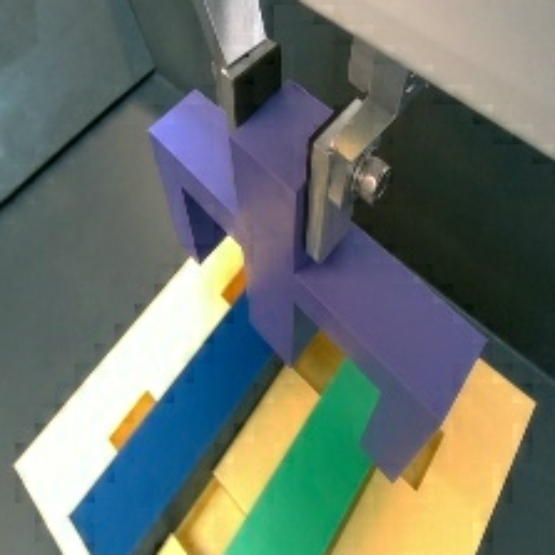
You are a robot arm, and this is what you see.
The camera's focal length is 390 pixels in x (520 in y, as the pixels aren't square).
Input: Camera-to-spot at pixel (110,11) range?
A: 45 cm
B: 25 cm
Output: A
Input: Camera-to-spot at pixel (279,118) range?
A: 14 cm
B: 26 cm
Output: A
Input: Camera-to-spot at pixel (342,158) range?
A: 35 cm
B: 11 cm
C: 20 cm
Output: B
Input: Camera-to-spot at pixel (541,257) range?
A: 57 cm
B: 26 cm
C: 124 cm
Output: B
